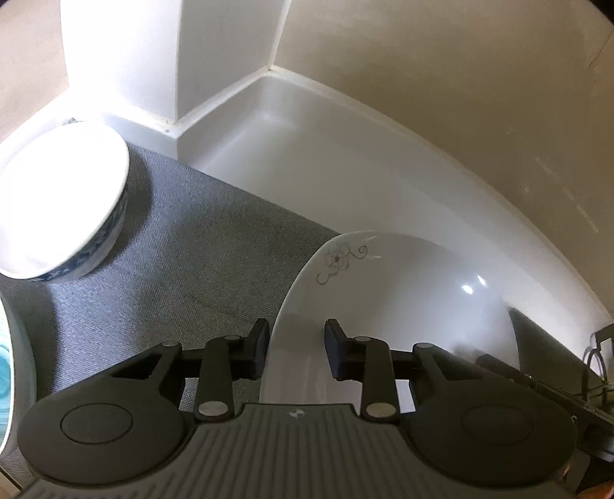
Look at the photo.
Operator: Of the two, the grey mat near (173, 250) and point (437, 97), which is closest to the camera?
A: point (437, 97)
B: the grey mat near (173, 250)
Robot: B
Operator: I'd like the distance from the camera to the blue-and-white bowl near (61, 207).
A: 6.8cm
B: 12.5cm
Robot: B
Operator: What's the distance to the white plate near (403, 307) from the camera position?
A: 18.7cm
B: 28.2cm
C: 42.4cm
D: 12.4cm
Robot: A
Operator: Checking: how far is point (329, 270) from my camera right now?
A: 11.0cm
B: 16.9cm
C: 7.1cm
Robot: B
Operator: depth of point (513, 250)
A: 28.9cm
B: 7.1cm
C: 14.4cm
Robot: A
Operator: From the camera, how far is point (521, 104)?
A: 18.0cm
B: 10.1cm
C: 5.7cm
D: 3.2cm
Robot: A
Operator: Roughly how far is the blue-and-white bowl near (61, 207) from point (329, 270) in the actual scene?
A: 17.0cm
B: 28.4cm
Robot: A
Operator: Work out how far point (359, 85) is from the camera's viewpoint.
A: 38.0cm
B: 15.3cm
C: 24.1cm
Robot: C
